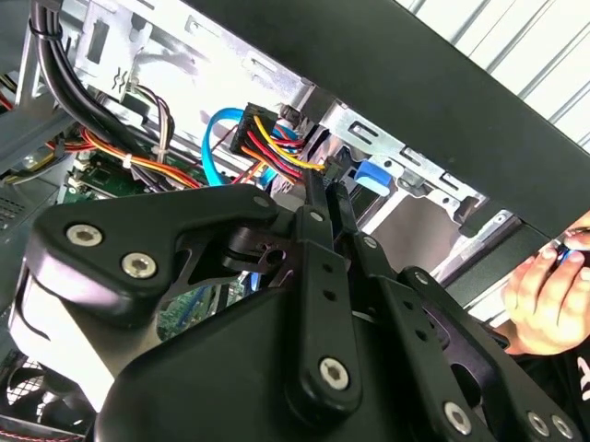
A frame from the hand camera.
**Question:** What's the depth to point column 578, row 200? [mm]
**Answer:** 154 mm

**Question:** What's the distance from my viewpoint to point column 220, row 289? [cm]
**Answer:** 35.9 cm

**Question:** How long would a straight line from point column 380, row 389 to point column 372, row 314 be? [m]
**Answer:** 0.026 m

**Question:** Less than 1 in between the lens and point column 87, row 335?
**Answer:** No

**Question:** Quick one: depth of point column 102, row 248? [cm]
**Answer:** 6.9 cm

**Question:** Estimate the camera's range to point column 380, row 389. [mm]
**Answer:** 74 mm

